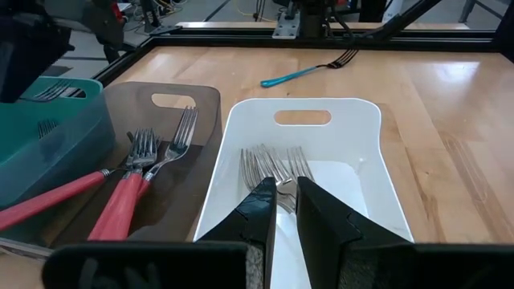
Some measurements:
Q1. Would the right arm have the shorter reach to the white bin at x=340, y=144, if arms stood at the photo's left and right edges?
A1. yes

Q2. Could the gripper sweep through the whole left half of the photo and hit the part of the white bin at x=340, y=144?
A2. no

